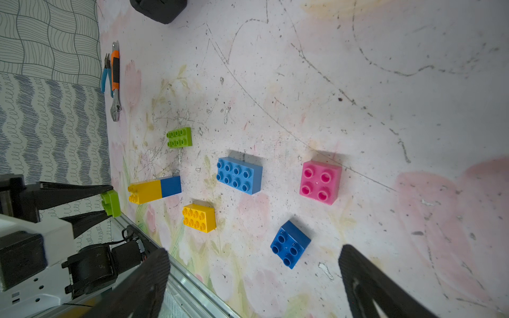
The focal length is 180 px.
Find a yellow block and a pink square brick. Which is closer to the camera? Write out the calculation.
Yellow block: pixel (198, 214), depth ≈ 29.5 cm
Pink square brick: pixel (320, 178), depth ≈ 16.3 cm
Depths: 16.3 < 29.5
Answer: pink square brick
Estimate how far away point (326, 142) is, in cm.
18.0
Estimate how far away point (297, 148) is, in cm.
19.9
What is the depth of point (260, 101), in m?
0.224
